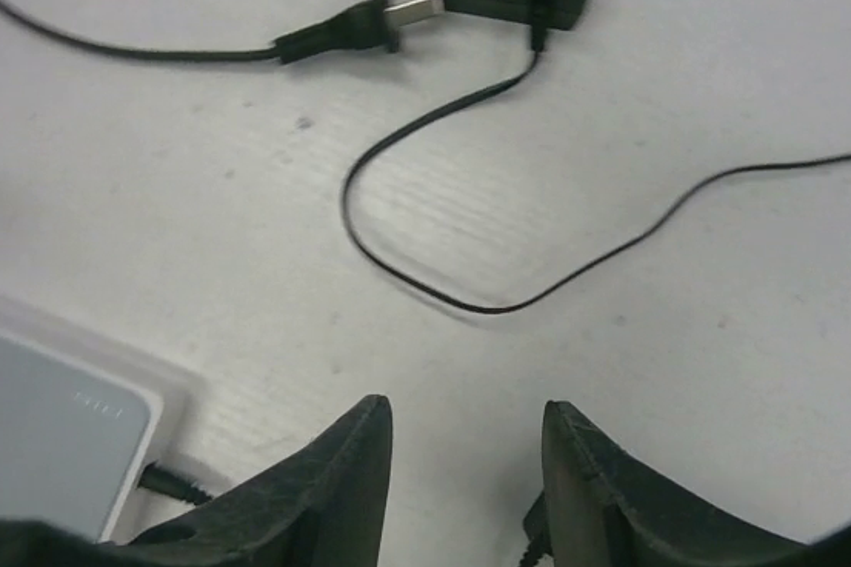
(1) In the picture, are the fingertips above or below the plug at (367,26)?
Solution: below
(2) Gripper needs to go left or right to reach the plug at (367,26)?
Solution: left
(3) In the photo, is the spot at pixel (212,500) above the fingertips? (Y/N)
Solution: N
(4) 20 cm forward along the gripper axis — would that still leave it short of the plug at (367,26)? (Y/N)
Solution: N
